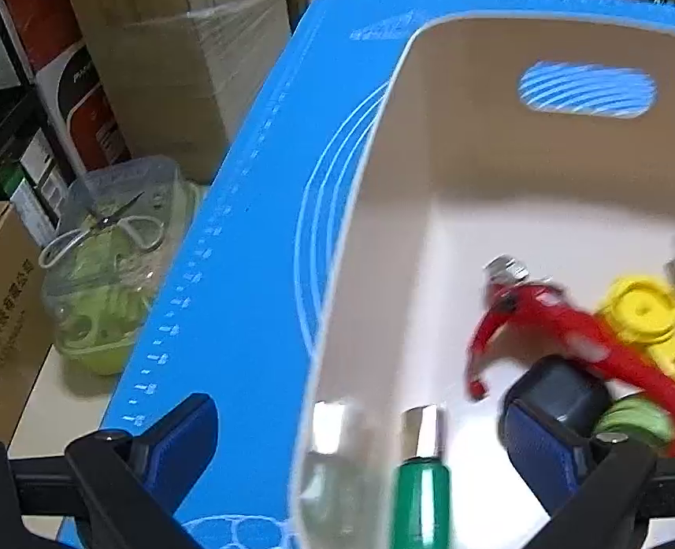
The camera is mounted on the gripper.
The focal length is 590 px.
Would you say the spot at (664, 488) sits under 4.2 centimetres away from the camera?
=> no
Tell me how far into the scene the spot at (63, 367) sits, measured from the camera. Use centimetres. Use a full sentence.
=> The camera is separated from the spot at (63, 367) by 88.2 centimetres.
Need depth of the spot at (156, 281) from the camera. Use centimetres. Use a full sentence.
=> From where the picture was taken, the spot at (156, 281) is about 80.9 centimetres away.
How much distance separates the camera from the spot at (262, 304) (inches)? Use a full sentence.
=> The spot at (262, 304) appears at a camera distance of 13.2 inches.
